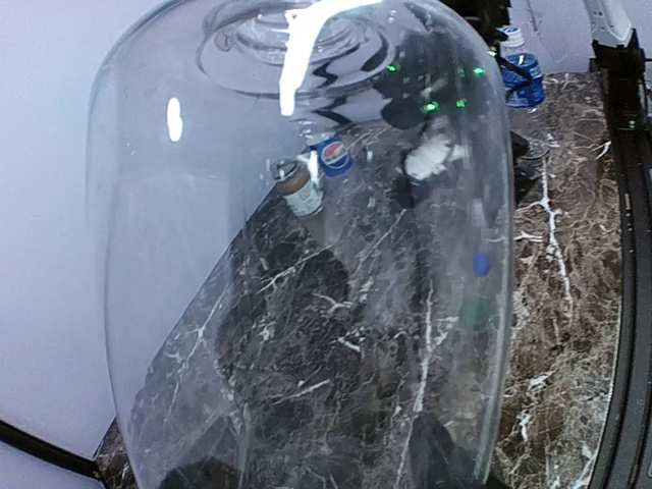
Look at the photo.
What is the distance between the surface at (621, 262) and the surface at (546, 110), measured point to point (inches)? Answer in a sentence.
A straight line from the surface at (621, 262) to the surface at (546, 110) would be 14.3 inches long.

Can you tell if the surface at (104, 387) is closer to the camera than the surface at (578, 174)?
No

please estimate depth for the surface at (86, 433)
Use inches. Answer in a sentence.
Looking through the camera, the surface at (86, 433) is about 20.6 inches away.

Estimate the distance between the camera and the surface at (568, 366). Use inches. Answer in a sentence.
The distance between the lens and the surface at (568, 366) is 10.9 inches.

